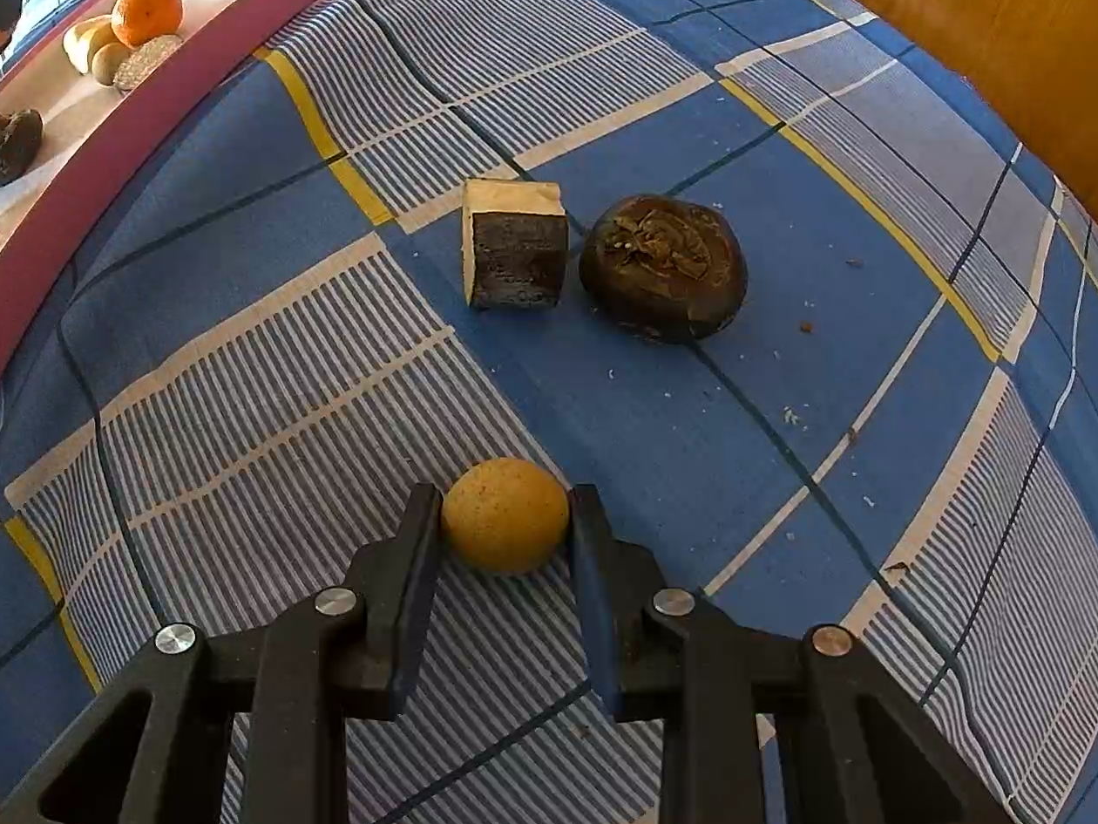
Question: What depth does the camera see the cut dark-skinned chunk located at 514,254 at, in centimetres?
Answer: approx. 12.2 cm

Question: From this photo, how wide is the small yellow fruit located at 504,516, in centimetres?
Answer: approx. 2.6 cm

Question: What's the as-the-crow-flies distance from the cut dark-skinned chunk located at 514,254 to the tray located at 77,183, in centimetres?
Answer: approx. 16.1 cm

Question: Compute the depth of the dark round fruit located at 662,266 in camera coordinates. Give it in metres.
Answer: approx. 0.128 m

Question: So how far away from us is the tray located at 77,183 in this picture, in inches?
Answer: approx. 5.5 in

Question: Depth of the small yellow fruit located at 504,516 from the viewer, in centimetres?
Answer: approx. 10.3 cm

